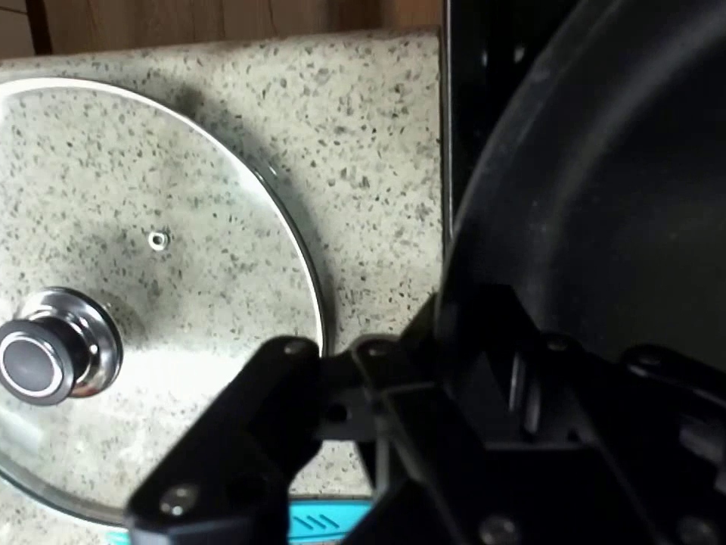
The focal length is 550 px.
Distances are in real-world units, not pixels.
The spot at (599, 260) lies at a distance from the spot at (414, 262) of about 4.5 inches.
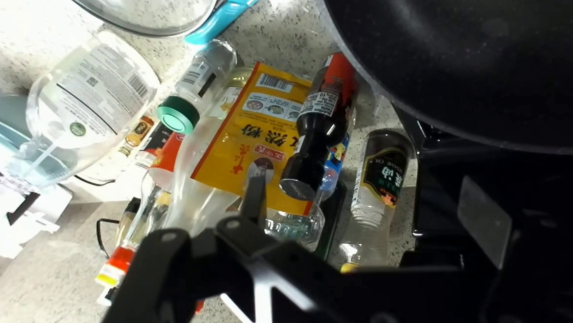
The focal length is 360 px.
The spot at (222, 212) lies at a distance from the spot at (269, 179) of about 3.3 inches.
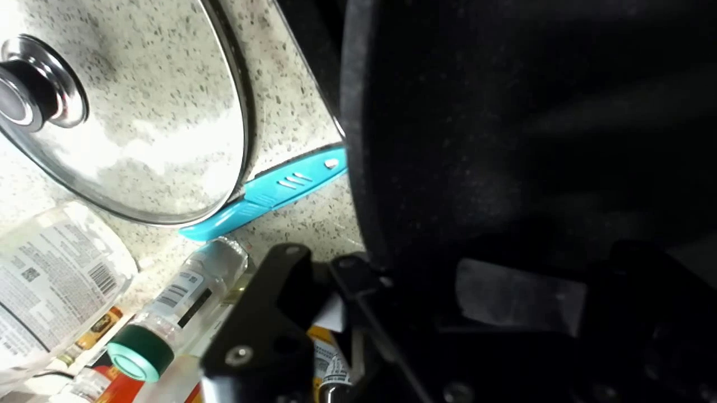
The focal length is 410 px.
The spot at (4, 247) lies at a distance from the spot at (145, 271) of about 4.6 inches.
